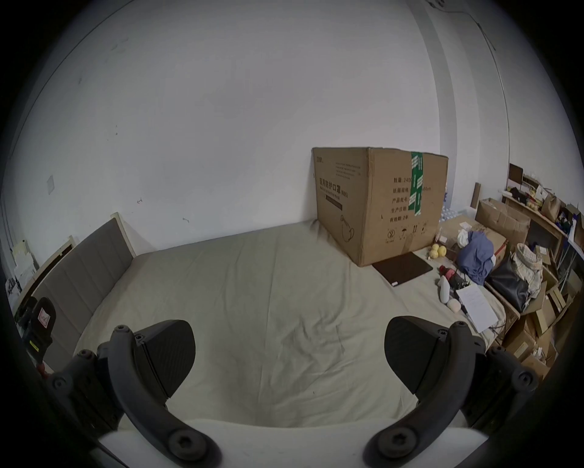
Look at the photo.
### Based on this photo, what's the distance between the point at (154, 209) and the point at (191, 206)? (Unit: metres) Leave out the unit.
0.303

### Give me the depth of the point at (277, 204). (Unit: metres) Leave out the unit.
1.150

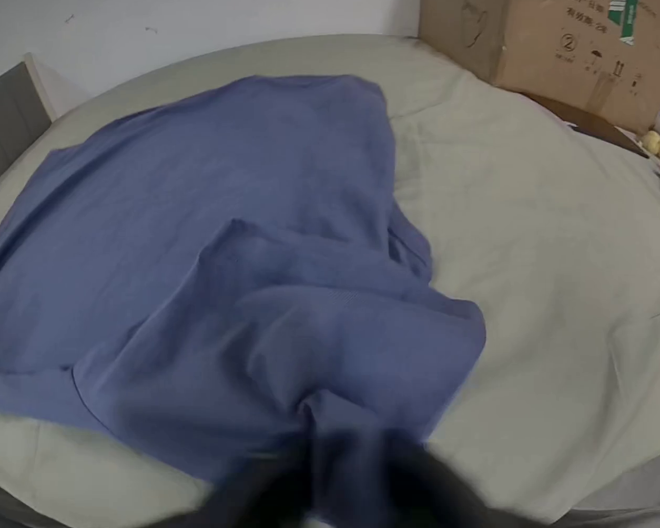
### Based on this photo, what's the distance between the point at (570, 300) and the point at (602, 372)? (Unit: metres) Leave out the unit.
0.055

### Give me the depth of the point at (308, 301). (Unit: metres) Leave out the unit.
0.143

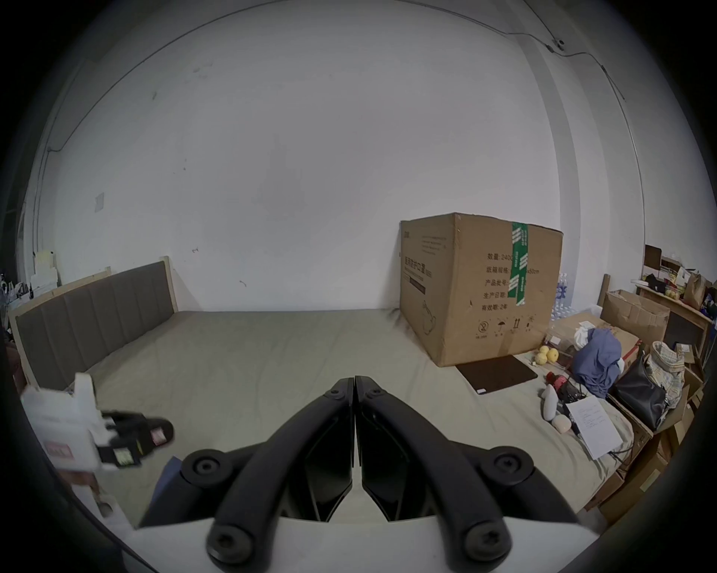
### Based on this photo, what's the distance between the point at (281, 254) and the point at (461, 333)? (Unit: metres) Leave out the unit.
0.959

### Give me the depth of the point at (461, 333). (Unit: metres) Leave out the unit.
0.626

